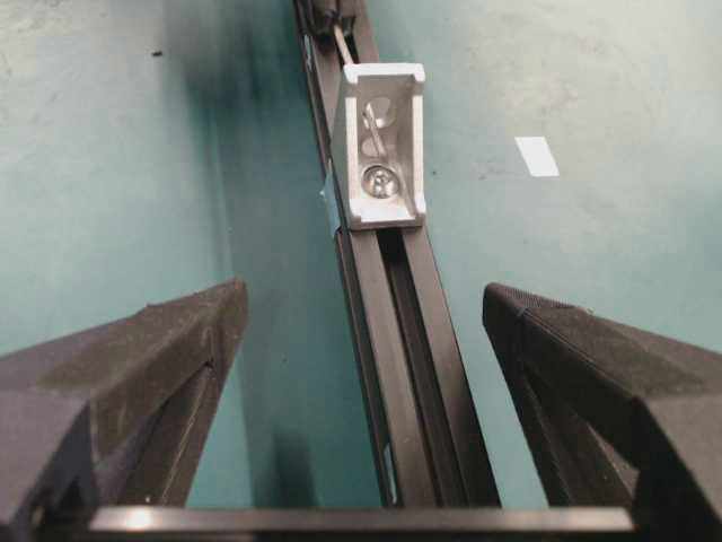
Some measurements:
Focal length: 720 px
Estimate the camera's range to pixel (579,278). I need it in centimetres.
21.7
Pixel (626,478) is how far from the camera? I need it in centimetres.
12.3
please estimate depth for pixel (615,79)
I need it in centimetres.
27.2
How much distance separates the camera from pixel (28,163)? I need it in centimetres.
21.6
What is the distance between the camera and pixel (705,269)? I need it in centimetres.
22.4
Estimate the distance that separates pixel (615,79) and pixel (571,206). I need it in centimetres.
7.1
